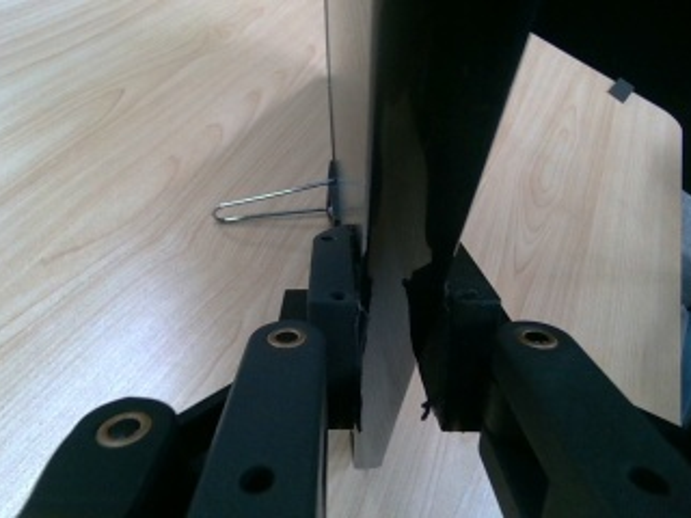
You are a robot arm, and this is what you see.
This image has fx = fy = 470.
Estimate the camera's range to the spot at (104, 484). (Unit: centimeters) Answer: 5.1 cm
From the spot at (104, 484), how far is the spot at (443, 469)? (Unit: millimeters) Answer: 211 mm
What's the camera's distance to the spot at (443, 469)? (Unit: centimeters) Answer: 23.2 cm
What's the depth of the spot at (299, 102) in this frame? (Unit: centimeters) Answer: 34.7 cm
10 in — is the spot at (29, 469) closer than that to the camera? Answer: yes
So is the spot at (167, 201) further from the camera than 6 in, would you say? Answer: yes
